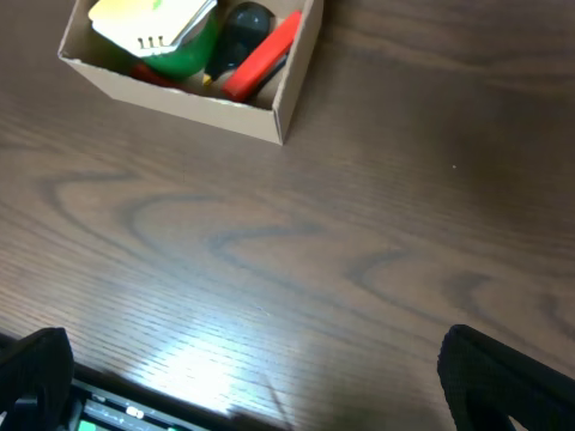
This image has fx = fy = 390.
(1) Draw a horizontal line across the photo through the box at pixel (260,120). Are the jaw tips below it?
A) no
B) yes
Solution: B) yes
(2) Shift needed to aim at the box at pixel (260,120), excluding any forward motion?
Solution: Right by 0.4 centimeters / up by 0.9 centimeters
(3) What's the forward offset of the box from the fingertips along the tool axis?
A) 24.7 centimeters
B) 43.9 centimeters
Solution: A) 24.7 centimeters
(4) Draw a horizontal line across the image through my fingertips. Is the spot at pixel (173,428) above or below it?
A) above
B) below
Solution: B) below
